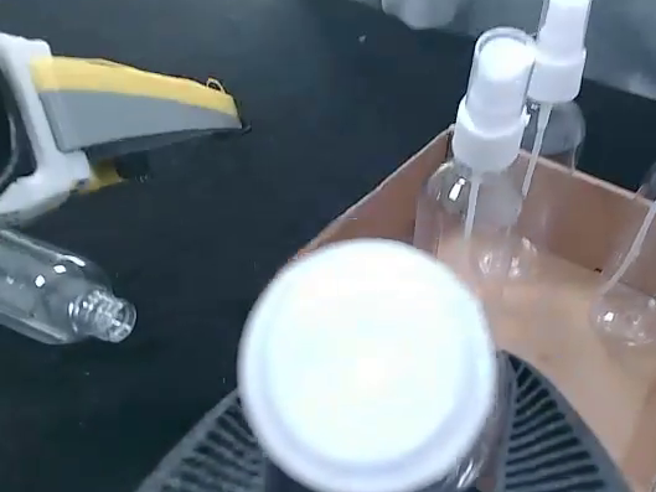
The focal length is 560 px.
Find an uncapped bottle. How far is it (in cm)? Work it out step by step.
Location: (55, 300)
Opposite edges: (42, 342), (75, 256)
Size in pixels = sqrt((75 - 42)^2 + (342 - 256)^2) = 92 px
Actual size ≈ 4.0 cm
Distance = focal length * actual size / size in pixels = 560 * 4.0 / 92 = 24.3 cm
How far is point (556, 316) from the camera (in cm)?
28.0
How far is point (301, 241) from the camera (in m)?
0.304
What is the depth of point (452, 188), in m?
0.201
